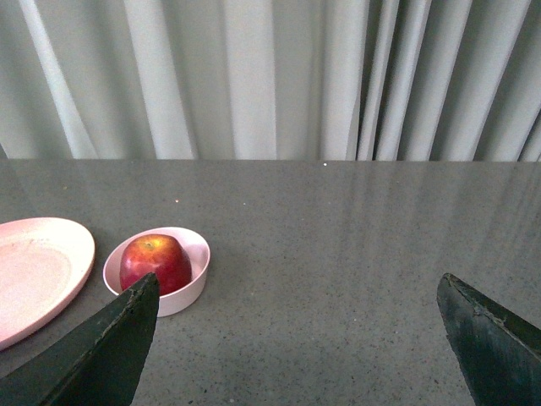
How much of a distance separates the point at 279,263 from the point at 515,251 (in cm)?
33.1

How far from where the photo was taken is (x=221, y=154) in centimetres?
74.0

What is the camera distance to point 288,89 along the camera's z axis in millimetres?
628

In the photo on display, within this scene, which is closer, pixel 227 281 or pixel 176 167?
pixel 227 281

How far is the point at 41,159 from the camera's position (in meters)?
0.727

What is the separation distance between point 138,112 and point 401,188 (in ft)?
1.796

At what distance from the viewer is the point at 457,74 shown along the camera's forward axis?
0.612 m

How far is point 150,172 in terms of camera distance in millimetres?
673

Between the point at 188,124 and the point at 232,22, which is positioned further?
the point at 188,124

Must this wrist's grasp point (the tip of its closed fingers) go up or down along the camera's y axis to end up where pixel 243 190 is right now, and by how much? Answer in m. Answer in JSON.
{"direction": "up", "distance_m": 0.052}

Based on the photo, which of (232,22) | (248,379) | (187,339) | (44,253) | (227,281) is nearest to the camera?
(248,379)

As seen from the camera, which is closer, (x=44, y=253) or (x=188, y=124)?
(x=44, y=253)

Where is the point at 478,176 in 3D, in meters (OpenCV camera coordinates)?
(0.410, -0.061, 0.658)

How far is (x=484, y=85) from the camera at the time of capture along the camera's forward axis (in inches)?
23.46

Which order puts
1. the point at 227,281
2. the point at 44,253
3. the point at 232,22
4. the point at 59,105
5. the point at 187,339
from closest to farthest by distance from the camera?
the point at 187,339 < the point at 227,281 < the point at 44,253 < the point at 232,22 < the point at 59,105

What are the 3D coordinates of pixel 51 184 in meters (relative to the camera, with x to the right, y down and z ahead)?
(-0.412, -0.042, 0.628)

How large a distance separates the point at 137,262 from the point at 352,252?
277mm

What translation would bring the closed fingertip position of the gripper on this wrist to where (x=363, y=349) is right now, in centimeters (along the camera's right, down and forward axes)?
(8.6, 12.3, 24.1)

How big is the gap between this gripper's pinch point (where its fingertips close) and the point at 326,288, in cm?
32.4

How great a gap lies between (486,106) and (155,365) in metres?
0.674

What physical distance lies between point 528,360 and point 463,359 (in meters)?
0.021

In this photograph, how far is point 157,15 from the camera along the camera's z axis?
1.845 feet

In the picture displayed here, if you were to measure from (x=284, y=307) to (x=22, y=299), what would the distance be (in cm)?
30.6

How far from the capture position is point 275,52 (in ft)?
1.924

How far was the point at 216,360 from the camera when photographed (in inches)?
12.99

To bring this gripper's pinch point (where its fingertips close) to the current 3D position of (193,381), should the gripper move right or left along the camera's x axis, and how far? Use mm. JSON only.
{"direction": "left", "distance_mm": 80}

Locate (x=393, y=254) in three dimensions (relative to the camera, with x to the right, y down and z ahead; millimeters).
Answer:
(168, 64, 461)
